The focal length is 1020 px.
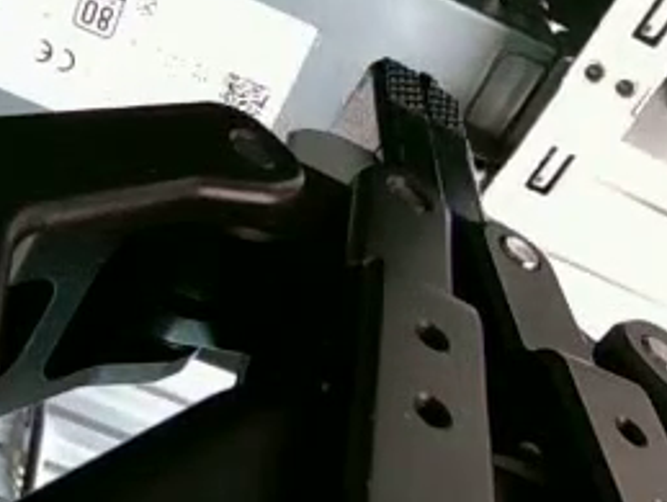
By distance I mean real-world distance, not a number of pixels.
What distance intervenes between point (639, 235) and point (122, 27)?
0.907 feet

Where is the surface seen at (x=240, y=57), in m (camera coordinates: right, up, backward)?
(-0.019, 0.040, -0.209)

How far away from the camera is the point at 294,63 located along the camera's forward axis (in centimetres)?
20.9

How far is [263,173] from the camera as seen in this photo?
111 millimetres

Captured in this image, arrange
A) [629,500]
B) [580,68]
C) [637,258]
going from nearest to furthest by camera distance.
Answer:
1. [629,500]
2. [580,68]
3. [637,258]

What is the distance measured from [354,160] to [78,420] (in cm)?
39.3

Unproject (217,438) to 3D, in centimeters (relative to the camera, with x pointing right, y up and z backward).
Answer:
(-0.9, -1.5, -8.3)

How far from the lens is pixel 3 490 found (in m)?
0.529

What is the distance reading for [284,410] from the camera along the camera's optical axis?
0.089 m

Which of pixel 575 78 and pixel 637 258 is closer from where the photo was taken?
pixel 575 78

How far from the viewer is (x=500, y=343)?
4.40 inches

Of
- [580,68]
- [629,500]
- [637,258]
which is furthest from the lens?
[637,258]

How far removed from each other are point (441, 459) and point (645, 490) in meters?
0.020

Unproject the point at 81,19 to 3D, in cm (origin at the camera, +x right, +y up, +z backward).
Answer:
(-5.2, 4.7, -20.6)

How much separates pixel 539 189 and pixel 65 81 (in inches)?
4.01

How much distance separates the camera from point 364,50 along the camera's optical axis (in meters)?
0.207

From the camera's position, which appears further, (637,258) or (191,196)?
(637,258)

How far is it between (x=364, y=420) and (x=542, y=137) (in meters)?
0.130

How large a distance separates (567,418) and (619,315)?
14.39 inches

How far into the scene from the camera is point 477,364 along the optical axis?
95 mm

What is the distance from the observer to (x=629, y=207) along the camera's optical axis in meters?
0.413

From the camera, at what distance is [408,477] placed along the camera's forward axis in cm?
7.6
